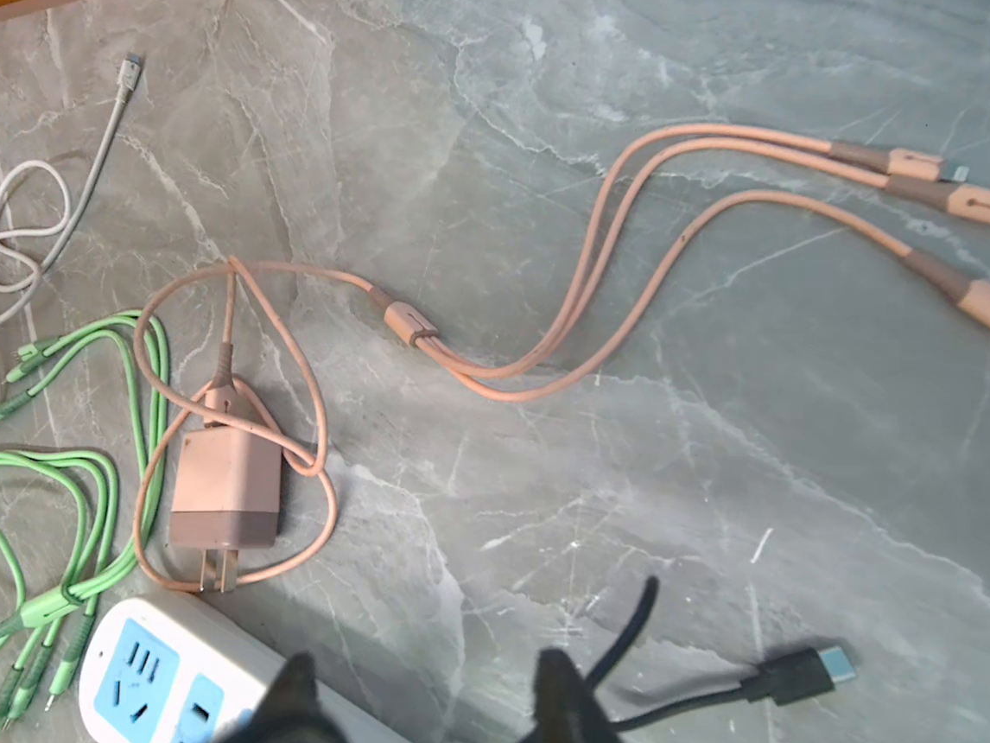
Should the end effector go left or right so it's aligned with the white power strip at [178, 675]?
left
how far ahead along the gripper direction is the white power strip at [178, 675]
8.2 centimeters
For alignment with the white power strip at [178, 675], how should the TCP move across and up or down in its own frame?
left by 9.5 centimeters and down by 11.2 centimeters
